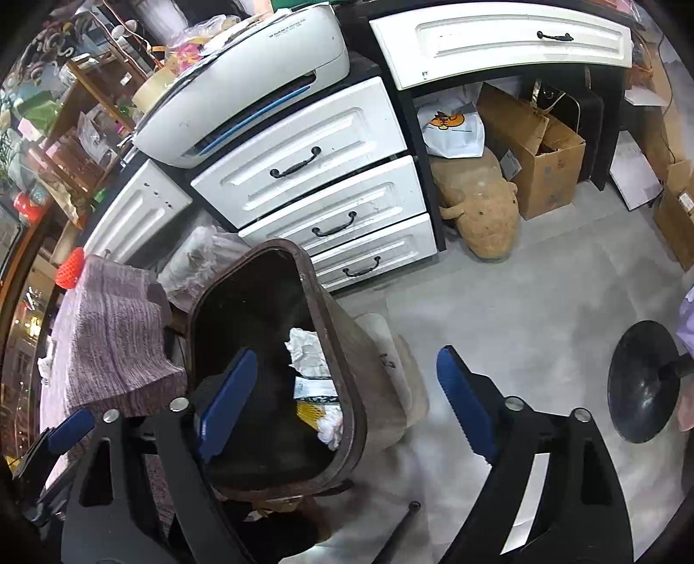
[INFO] viewer distance to the surface at (133, 362): 22.4 cm
[INFO] more distant of the tan plush toy near (482, 208) / the surface at (440, 306): The surface at (440, 306)
[INFO] distance between the surface at (560, 152) and the tan plush toy near (482, 208): 32.5 cm
[INFO] the surface at (289, 407) to the surface at (382, 300) straight line: 47.9 cm
[INFO] deeper of the surface at (351, 299) and the surface at (464, 298): The surface at (351, 299)
[INFO] distance camera to the surface at (382, 300): 83.7 cm
[INFO] distance camera to the surface at (289, 407): 44.6 cm
[INFO] the surface at (464, 298) → the surface at (133, 362) length: 77.8 cm
